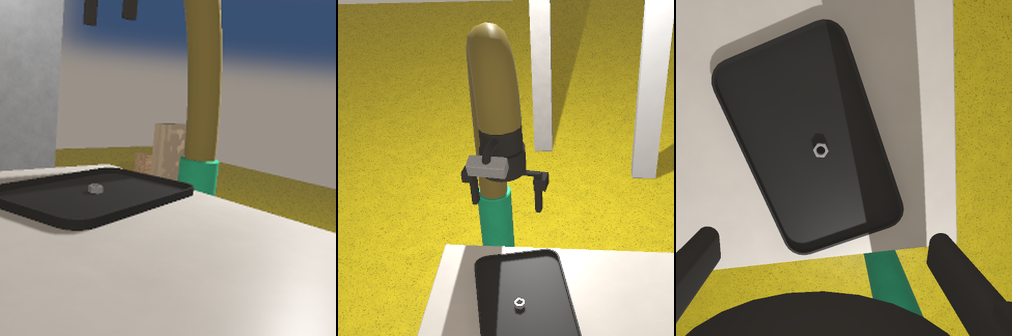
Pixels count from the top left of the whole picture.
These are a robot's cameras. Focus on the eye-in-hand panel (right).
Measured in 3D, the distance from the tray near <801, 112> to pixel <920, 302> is 1342 mm.
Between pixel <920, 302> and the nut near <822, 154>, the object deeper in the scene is pixel <920, 302>.
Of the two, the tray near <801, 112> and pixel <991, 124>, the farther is pixel <991, 124>.
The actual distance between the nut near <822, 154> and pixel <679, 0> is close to 273 mm.
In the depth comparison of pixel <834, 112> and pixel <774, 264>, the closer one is pixel <834, 112>.
